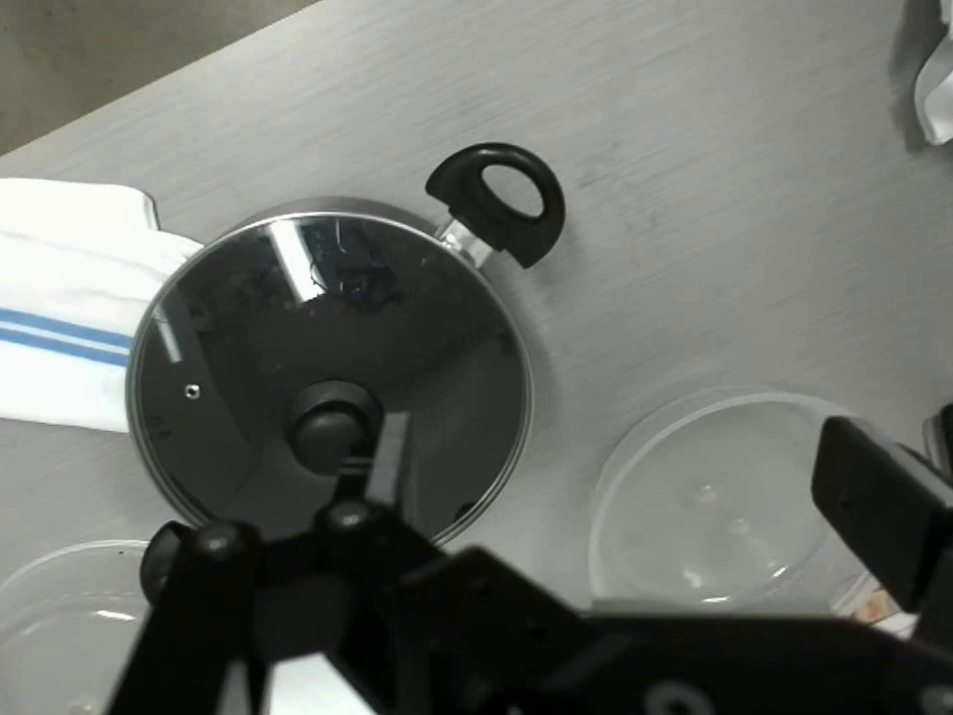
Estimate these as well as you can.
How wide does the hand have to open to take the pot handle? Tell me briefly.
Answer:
About 3.1 inches.
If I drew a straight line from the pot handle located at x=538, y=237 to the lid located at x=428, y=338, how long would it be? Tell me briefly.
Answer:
Straight line: 3.5 inches.
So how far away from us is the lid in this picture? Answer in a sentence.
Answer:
It's roughly 17.1 inches from the lens.
